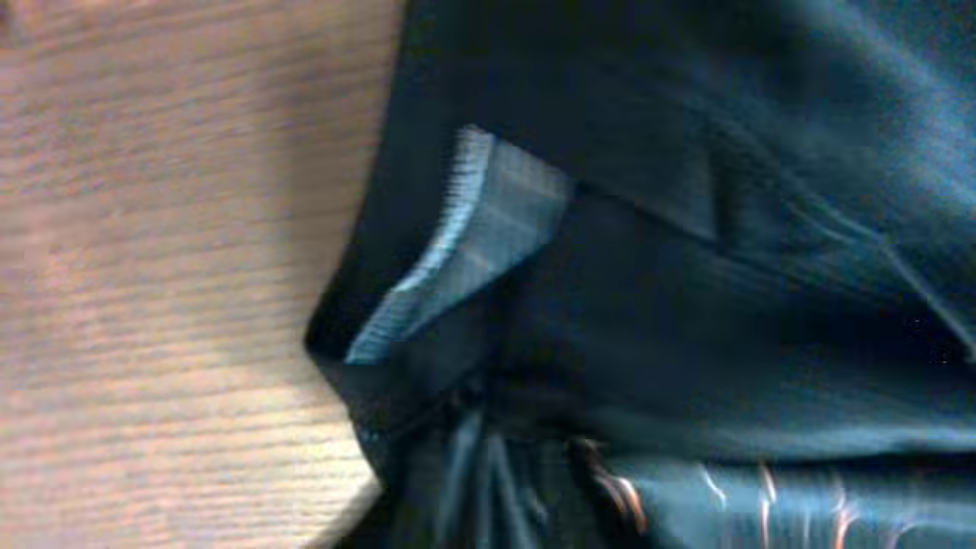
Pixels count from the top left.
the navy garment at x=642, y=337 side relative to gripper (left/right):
Right
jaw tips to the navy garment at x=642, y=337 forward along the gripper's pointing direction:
0.9 cm
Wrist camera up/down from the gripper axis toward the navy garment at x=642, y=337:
Up
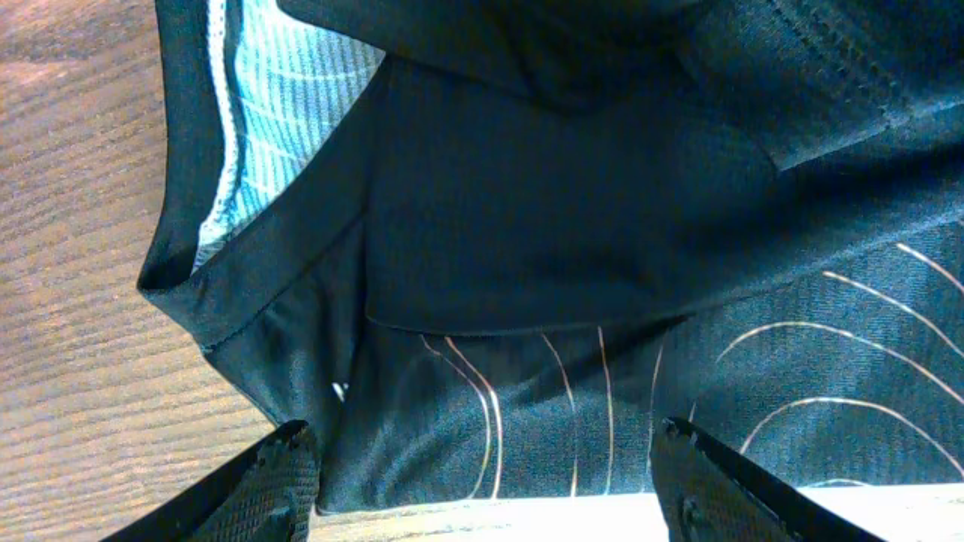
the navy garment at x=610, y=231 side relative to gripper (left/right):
Right
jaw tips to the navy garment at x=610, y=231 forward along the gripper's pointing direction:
2.4 cm
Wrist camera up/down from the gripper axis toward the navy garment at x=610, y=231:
Up
